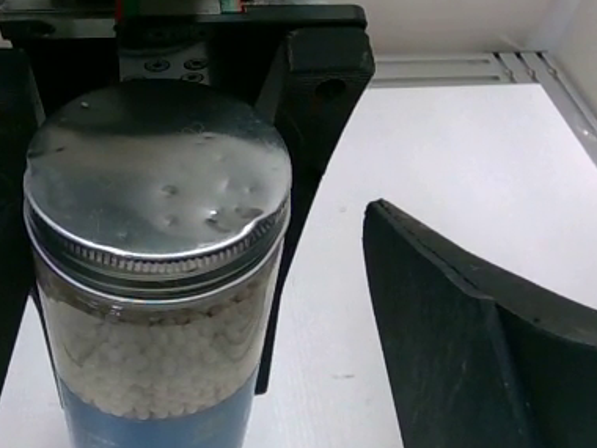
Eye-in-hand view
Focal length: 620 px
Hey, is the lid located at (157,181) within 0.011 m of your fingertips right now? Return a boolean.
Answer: False
